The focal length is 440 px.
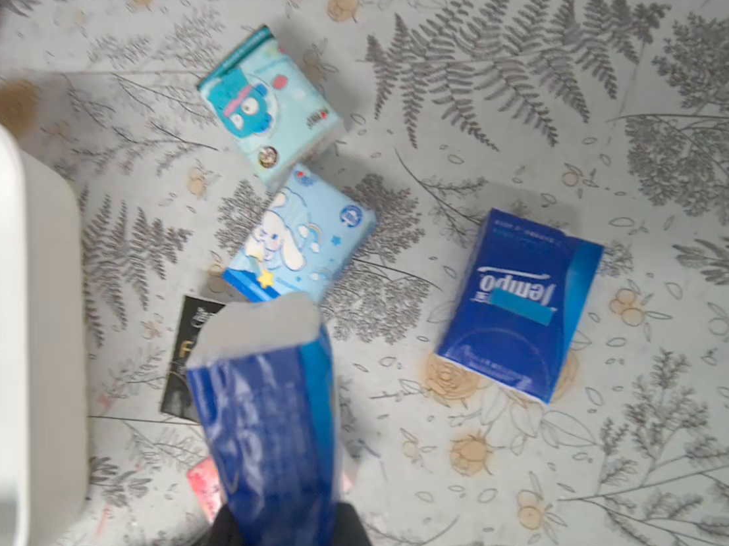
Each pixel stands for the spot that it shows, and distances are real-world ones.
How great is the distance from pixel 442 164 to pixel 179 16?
0.194 m

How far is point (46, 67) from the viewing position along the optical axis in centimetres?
27.6

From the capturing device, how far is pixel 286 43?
273 mm

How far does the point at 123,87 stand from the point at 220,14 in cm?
7.8

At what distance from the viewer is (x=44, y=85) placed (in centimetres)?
27.5

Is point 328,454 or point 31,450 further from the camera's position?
point 31,450

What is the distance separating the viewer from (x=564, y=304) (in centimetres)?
22.2

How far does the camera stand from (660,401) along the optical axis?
0.246 meters

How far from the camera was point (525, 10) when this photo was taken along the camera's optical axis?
10.65 inches

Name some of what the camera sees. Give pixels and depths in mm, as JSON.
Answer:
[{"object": "dark blue packet", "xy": [269, 427], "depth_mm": 76}]

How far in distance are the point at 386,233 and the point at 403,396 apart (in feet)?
0.278

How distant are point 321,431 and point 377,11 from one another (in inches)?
10.26

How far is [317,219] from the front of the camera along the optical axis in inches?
9.01

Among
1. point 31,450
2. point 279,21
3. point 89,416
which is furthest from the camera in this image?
point 279,21

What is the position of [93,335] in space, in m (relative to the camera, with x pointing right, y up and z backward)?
(-0.171, -0.037, -0.254)

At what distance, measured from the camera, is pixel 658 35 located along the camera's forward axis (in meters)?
0.267

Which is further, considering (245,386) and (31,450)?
(31,450)

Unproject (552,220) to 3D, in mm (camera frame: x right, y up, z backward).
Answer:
(96, 26, -257)
